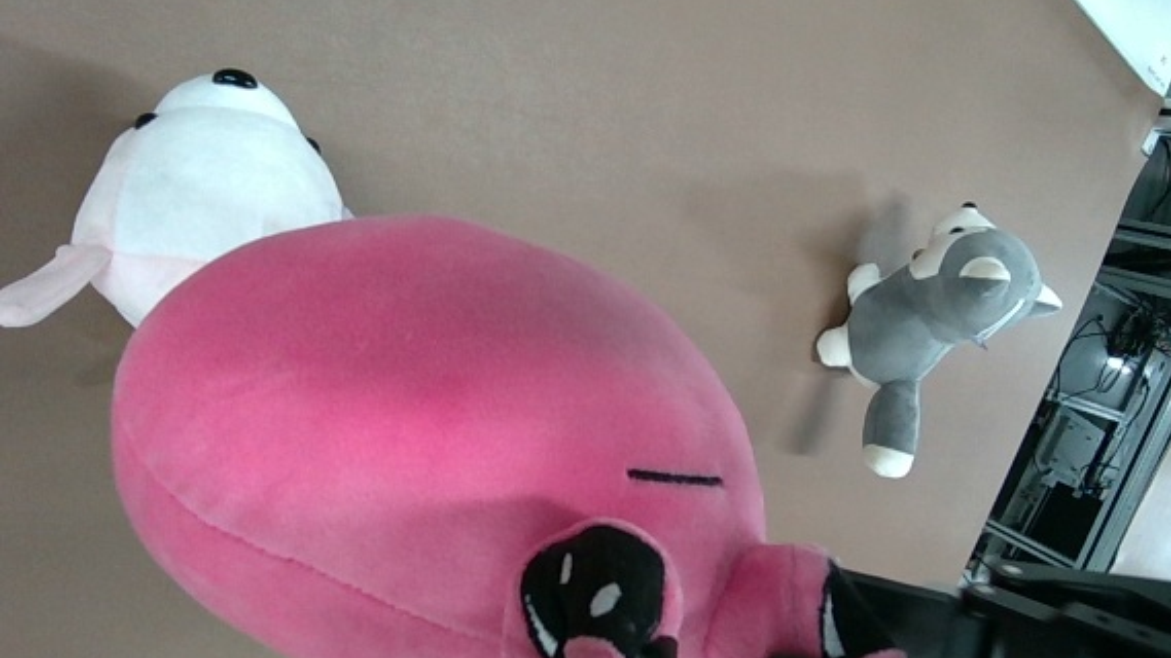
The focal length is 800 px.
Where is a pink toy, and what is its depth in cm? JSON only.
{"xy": [418, 449], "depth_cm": 16.4}
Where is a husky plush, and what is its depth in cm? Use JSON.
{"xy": [972, 284], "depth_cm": 67.5}
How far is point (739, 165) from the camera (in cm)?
64.4
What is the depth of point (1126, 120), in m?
0.953
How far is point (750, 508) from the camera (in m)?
0.195
